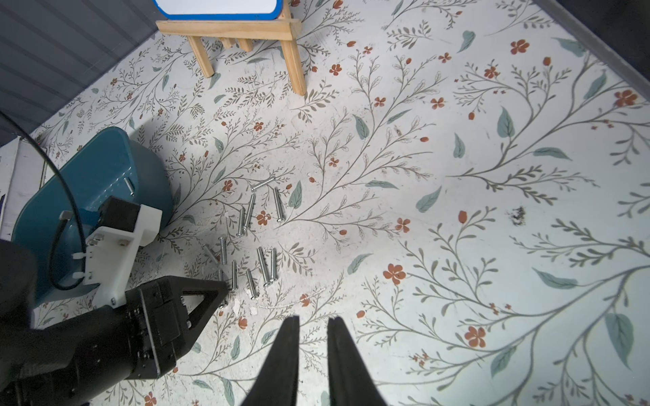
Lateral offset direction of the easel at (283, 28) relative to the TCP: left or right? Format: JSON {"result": "left"}
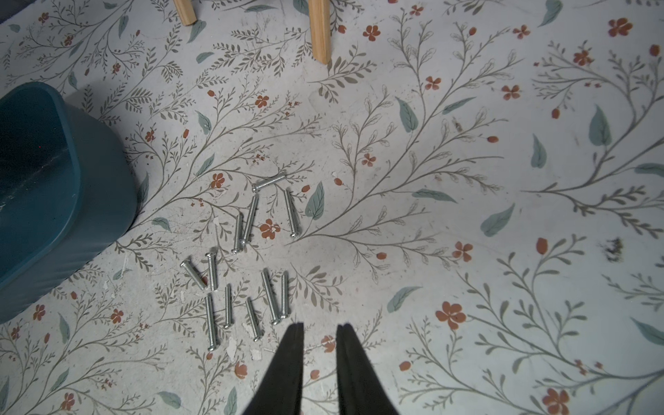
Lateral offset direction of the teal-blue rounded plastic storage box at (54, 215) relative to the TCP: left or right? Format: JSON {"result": "left"}
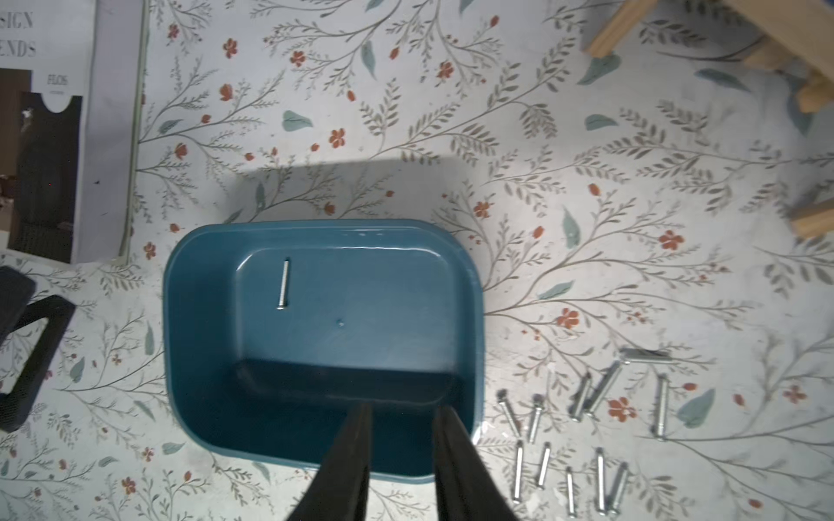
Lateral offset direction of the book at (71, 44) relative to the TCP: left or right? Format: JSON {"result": "left"}
